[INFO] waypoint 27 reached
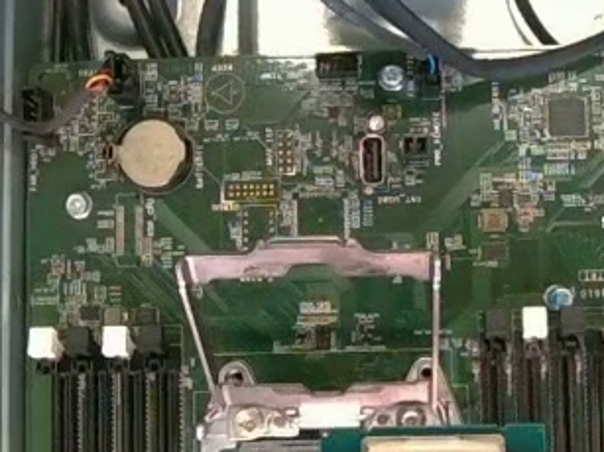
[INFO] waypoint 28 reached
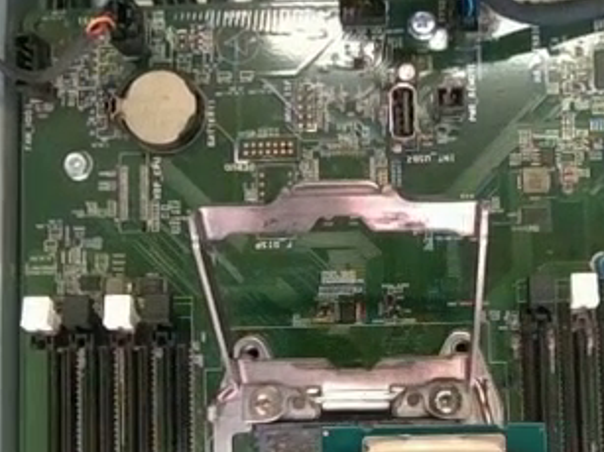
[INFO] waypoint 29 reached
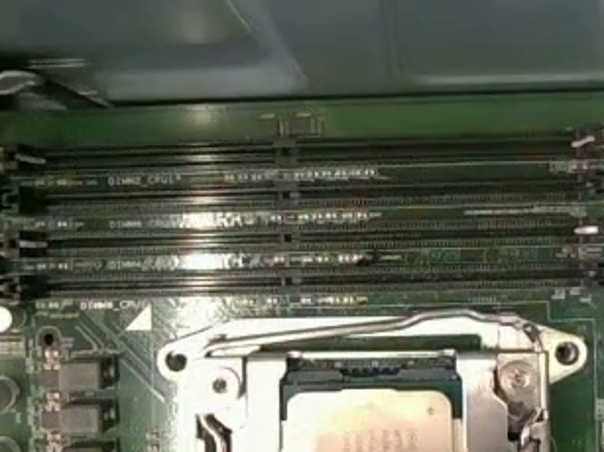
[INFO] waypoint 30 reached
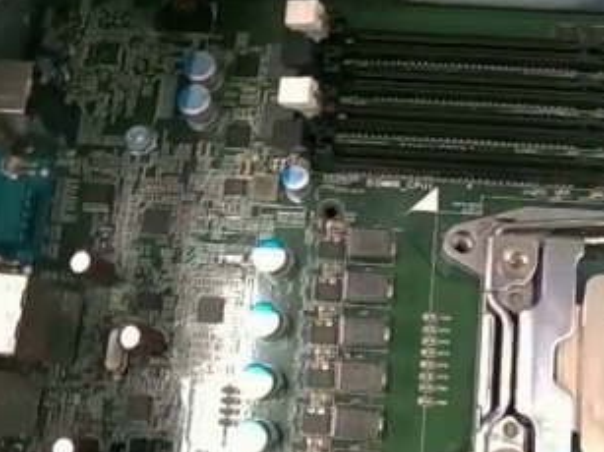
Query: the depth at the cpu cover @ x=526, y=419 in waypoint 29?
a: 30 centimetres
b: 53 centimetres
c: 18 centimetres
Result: c
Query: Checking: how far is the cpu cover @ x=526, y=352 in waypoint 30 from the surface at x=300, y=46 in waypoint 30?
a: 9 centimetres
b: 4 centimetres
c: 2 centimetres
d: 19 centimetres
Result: a
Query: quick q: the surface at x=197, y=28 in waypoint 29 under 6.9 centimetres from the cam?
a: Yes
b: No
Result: b
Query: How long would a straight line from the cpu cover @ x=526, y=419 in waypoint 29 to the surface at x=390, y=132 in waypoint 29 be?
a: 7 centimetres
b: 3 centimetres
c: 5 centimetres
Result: a
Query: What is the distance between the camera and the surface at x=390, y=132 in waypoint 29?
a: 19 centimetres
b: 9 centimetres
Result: a
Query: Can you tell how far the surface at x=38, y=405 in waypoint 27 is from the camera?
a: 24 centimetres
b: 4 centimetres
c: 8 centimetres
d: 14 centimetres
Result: a
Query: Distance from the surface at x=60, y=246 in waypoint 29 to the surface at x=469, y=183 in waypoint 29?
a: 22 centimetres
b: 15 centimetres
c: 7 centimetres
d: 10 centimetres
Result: d
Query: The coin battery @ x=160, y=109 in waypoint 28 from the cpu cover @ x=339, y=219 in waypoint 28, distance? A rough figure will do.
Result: 6 centimetres.
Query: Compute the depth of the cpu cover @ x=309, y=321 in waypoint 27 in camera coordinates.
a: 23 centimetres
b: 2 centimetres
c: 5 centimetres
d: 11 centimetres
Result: a
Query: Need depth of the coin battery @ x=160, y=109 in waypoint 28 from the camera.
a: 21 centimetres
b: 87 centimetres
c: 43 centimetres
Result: a
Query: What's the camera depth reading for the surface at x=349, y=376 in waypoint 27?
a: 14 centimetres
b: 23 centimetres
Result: b
